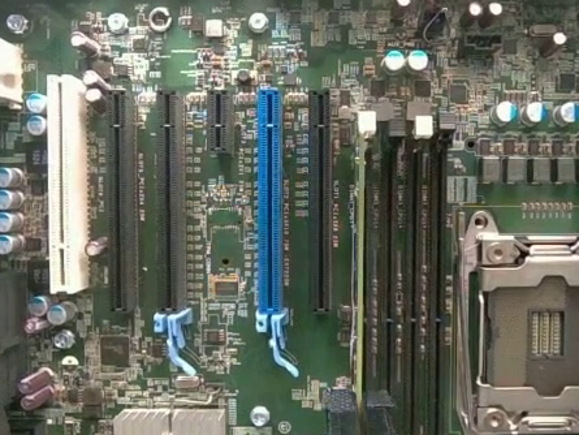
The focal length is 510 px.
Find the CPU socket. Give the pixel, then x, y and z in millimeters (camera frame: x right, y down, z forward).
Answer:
(548,314), at (110, 41, 208)

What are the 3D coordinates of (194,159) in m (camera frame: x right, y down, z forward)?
(-0.040, -0.024, 0.220)

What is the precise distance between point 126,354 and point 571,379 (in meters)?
0.190

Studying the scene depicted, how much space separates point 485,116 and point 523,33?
0.127ft

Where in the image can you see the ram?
(361, 262)

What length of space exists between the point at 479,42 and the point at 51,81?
170mm

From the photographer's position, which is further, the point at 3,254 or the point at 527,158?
the point at 3,254

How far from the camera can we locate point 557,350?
208 millimetres

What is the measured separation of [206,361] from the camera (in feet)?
0.728

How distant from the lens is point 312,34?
0.703 ft

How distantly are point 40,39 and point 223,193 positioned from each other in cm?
10.0

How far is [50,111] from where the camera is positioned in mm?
208

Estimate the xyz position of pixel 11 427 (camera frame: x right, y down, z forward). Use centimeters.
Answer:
(-11.6, 8.8, 22.3)

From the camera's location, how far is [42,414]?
228 millimetres

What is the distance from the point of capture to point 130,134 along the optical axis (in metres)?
0.216

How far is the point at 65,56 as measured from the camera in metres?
0.222

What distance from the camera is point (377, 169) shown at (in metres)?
0.211
